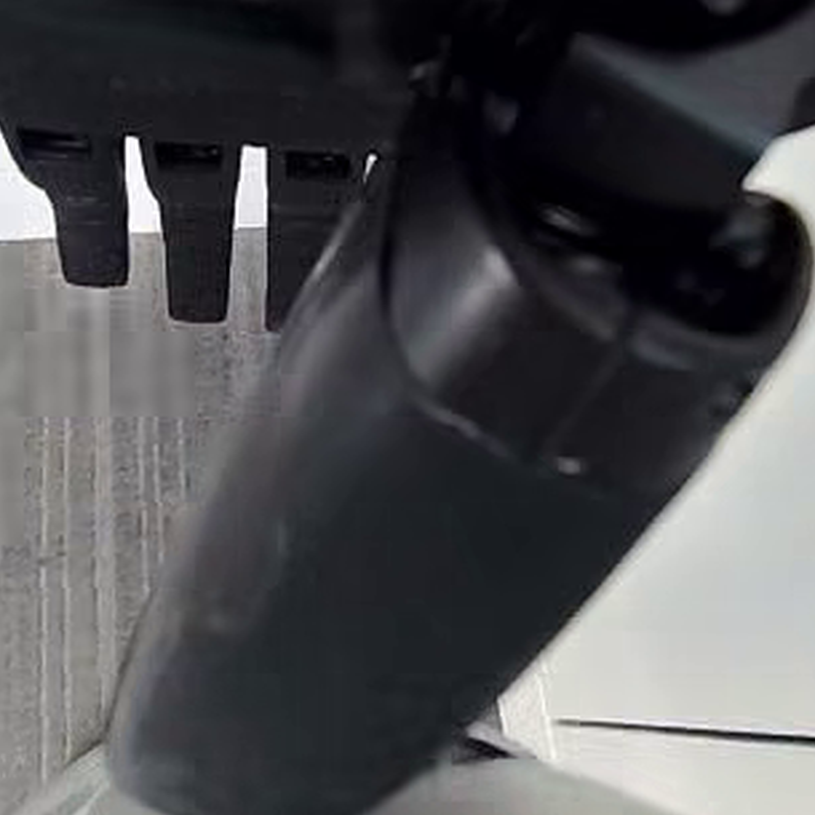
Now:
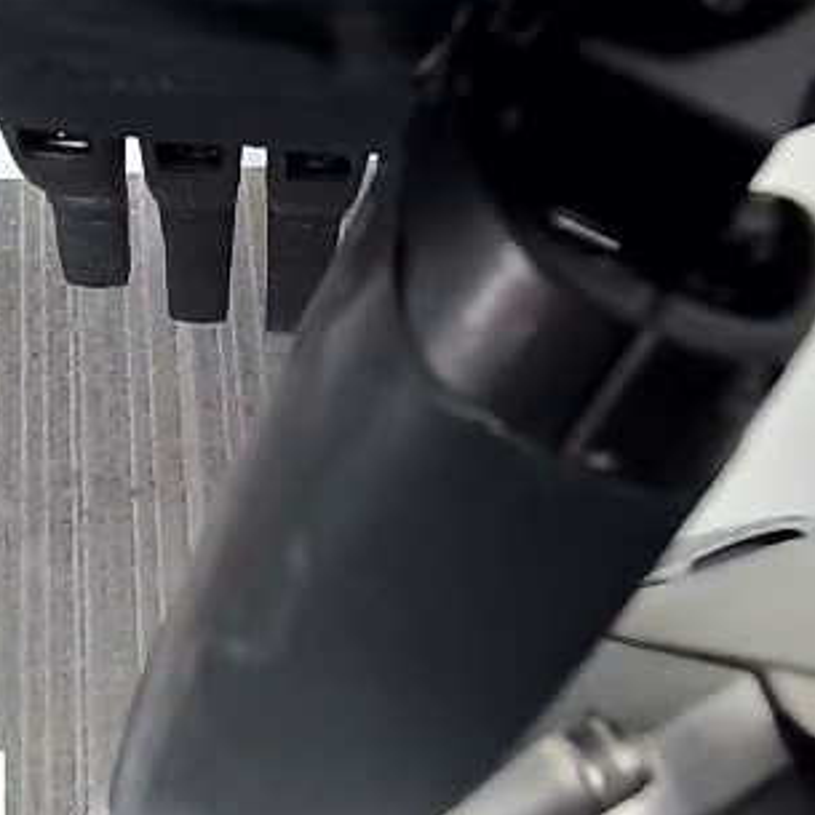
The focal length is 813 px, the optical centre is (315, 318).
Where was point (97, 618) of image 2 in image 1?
[0, 697]
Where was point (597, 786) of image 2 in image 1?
moved
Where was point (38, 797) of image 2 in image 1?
out of view
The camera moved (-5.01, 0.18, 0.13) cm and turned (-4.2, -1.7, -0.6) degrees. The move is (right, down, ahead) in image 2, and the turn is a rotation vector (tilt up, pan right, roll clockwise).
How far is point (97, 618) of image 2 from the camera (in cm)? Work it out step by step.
In image 1: (0, 697)
Lens distortion: small
With the camera's turn undone = (0, 697) rotated by (4.2, 1.7, 0.6) degrees = (33, 620)
Shift in x = 33 − 97 = -64 px
Pixels from centre = 33 − 315 = -282 px
Depth = (focal length × move right − pixels from centre × move ahead) / shift = (813 × (-5.01) − (-282) × 0.13) / (-64) = (-4073.13 − (-36.66)) / (-64) = -4036.47 / (-64) = 63.1 cm
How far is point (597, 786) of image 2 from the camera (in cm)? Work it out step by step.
In image 1: it moved, so can't triangulate
Depth by eye ≈ 7.0 cm
